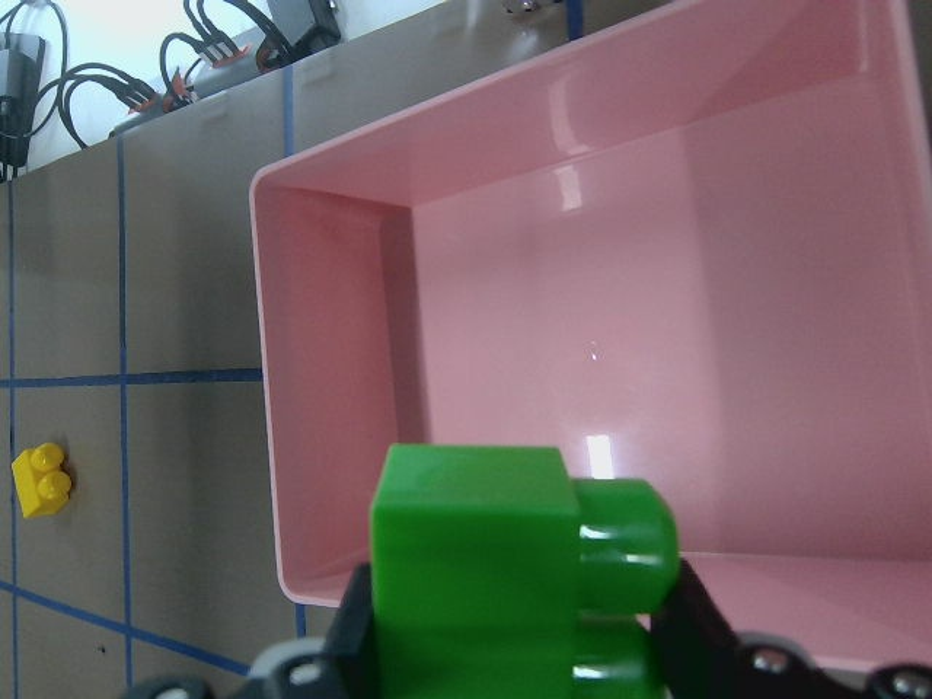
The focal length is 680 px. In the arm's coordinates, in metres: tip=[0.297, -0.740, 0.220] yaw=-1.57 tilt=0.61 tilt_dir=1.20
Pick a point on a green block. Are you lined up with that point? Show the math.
Green block: pixel (503, 561)
Where the gripper would land if lowered straight down: (518, 593)
Error right in the image: about 0.016 m, after correcting for the viewing angle (in raw pixels, the point is left of the landing spot)
Error up in the image: about 0.015 m
Image right, in the arm's axes = (cos(yaw), sin(yaw)) = (cos(-1.57), sin(-1.57)) = (0.001, -1.000)
Image up, in the arm's axes = (-sin(yaw), cos(yaw)) = (1.000, 0.001)
Move = error right * image right + error up * image up = 0.016 * (0.001, -1.000) + 0.015 * (1.000, 0.001) = (0.015, -0.016) m
New position = tip + move = (0.297, -0.740) + (0.015, -0.016) = (0.312, -0.756) m
Distance to move = sqrt(0.015^2 + (-0.016)^2) = 0.022 m
Lined up (within 0.02 m)? 0.022 >= 0.02, so no
